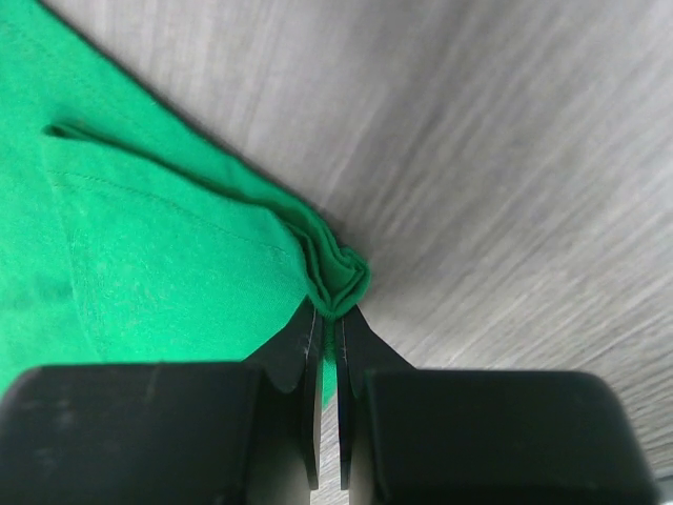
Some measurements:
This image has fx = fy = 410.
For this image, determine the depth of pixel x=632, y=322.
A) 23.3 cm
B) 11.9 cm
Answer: B) 11.9 cm
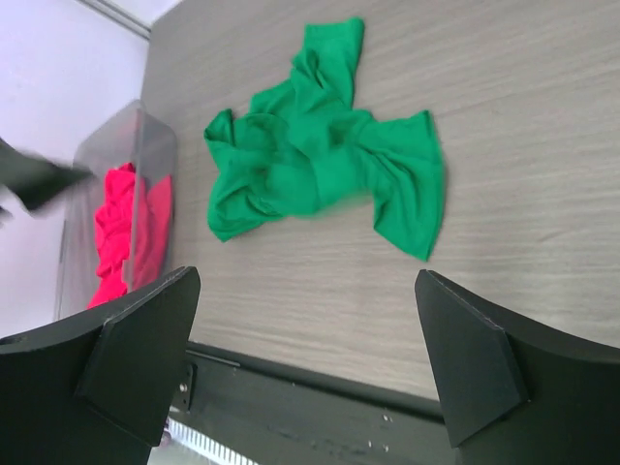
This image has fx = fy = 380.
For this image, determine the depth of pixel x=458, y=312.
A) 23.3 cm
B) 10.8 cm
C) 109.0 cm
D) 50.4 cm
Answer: B) 10.8 cm
